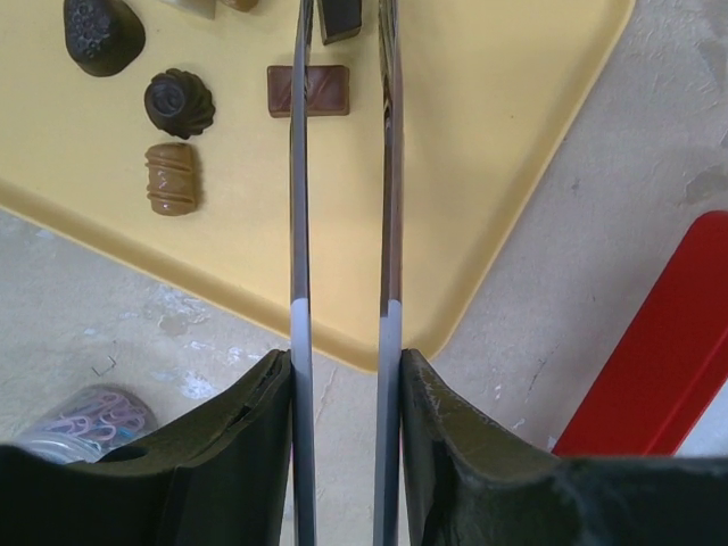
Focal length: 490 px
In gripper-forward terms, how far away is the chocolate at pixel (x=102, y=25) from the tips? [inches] 5.0 inches
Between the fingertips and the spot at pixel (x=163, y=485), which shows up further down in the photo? The spot at pixel (x=163, y=485)
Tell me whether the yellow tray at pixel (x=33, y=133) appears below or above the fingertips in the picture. Above
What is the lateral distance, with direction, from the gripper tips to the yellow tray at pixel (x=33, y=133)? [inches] Left 5.8 inches
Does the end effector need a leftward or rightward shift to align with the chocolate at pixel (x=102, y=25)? Left
